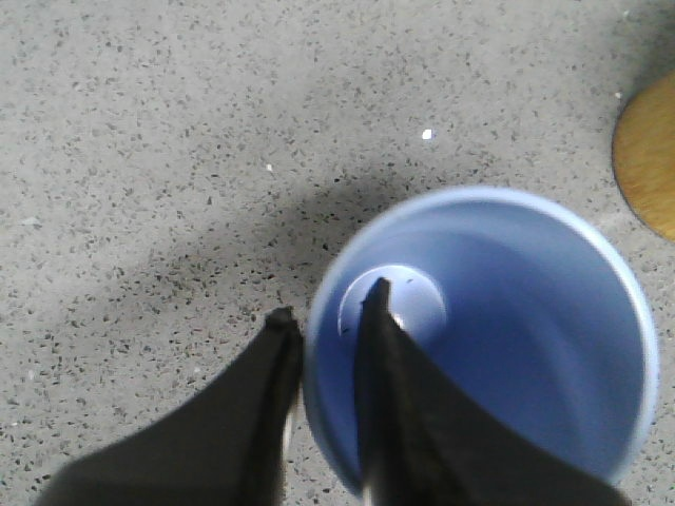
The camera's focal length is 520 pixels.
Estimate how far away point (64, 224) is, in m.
0.22
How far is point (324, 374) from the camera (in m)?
0.12
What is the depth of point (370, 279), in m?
0.20
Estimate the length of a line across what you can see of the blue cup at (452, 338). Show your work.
Physical size ≈ 7.4 cm
Endpoints: (307, 344), (654, 330)
Apparent size = √((654 - 307)² + (344 - 330)²) = 347 px
